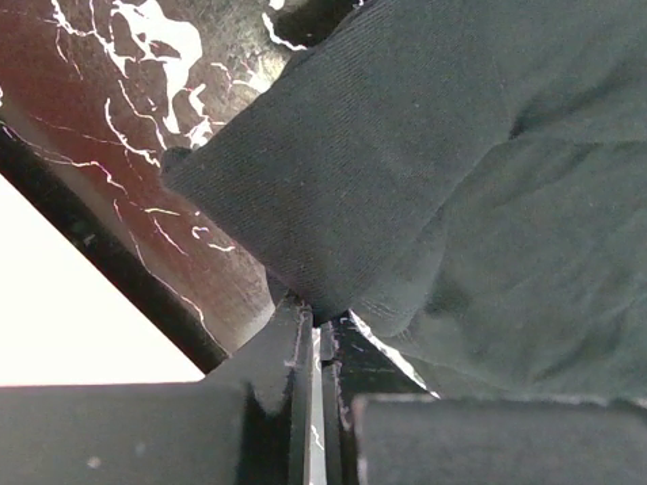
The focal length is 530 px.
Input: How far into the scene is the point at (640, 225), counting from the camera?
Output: About 25.0 cm
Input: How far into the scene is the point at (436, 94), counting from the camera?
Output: About 18.8 cm
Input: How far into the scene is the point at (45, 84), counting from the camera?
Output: About 23.8 cm
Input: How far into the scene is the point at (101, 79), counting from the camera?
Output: About 23.5 cm
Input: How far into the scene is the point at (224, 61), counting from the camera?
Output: About 22.7 cm
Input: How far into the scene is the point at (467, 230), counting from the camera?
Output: About 25.0 cm
